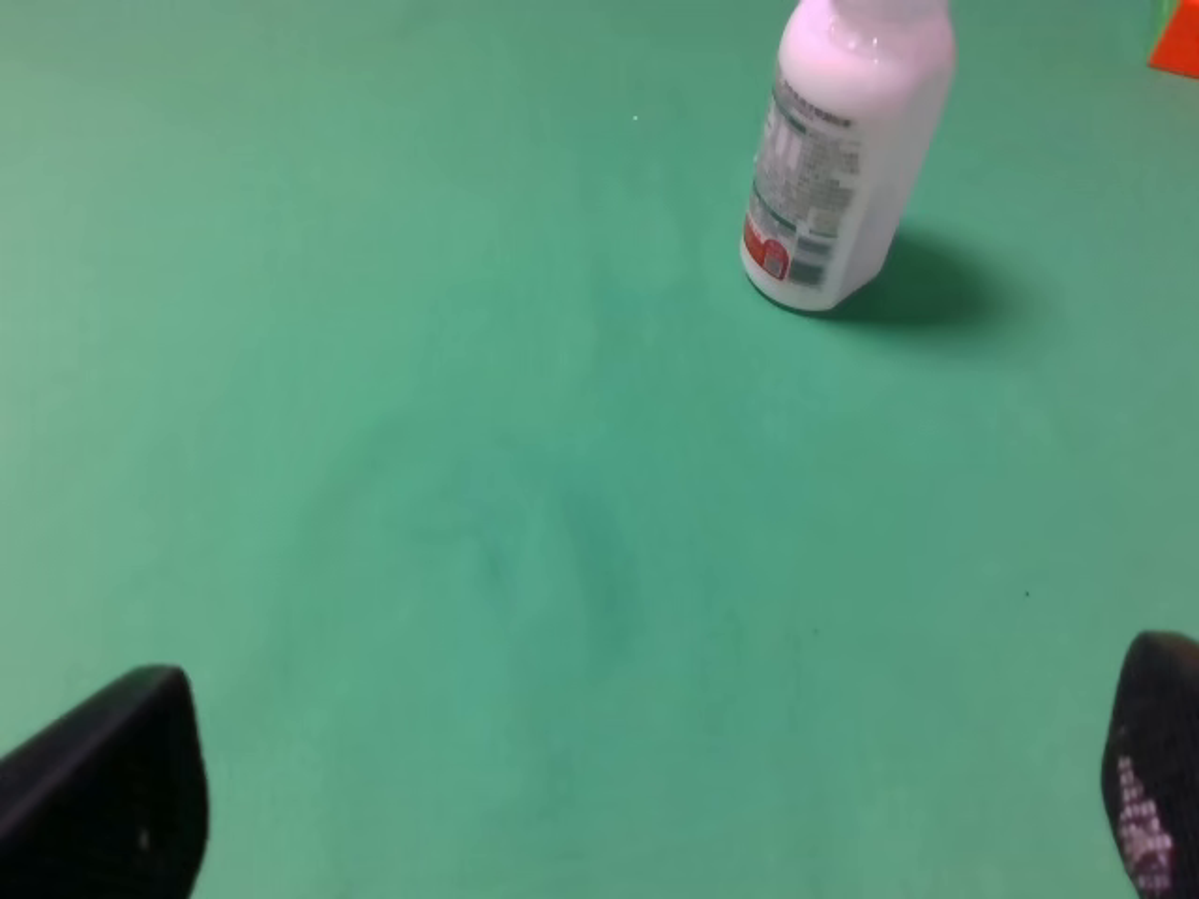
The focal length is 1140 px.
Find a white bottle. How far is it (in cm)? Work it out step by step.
Position in the image: (864, 75)
Edges: (764, 133), (920, 165)
Size in the image = √((920 − 764)² + (165 − 133)²) = 159 px
Physical size ≈ 5.4 cm
Depth = focal length × physical size ÷ size in the image = 1140 × 5.4 ÷ 159 = 38.7 cm
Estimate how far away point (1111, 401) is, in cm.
43.6
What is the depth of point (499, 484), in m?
0.404
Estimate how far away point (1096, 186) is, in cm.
49.7
